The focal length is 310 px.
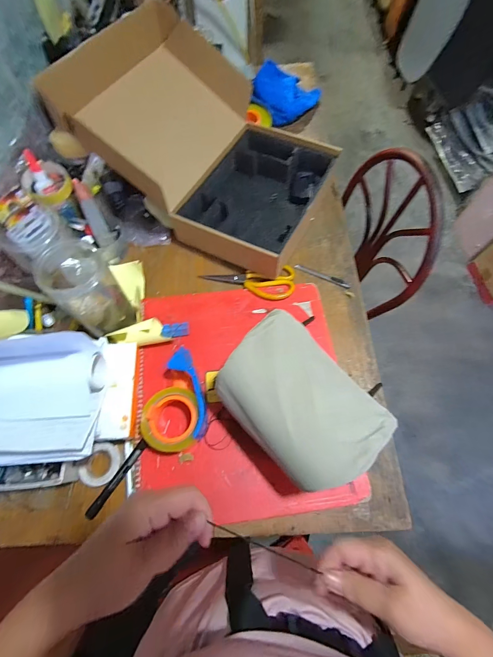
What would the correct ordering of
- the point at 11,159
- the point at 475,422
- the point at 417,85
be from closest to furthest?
the point at 11,159, the point at 475,422, the point at 417,85

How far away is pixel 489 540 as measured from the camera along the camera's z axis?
3.654 feet

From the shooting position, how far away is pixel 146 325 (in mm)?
573

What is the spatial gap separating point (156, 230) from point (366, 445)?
0.620m

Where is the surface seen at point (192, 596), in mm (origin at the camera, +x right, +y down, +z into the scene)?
(-62, 305, 361)

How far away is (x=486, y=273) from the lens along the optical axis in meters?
1.405

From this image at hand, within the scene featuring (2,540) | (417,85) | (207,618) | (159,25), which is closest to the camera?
(207,618)

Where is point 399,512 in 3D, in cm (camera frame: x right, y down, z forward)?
(24.3, 29.2, 49.9)

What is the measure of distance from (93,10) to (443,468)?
1.852 meters

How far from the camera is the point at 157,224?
722mm

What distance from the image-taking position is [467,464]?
3.822 feet

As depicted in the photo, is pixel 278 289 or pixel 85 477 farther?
pixel 278 289

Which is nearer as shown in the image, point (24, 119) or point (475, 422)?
point (24, 119)

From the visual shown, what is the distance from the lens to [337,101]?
6.544 ft

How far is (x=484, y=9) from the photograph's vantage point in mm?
1368

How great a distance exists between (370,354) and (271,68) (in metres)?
0.928

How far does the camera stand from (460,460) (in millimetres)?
1169

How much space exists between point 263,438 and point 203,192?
544 millimetres

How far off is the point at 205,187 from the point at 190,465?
22.73 inches

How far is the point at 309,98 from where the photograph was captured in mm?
862

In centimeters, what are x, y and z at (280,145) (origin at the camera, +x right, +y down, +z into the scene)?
(8.4, -45.5, 73.9)

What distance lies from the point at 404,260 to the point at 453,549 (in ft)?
3.844

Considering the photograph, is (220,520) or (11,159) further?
(11,159)
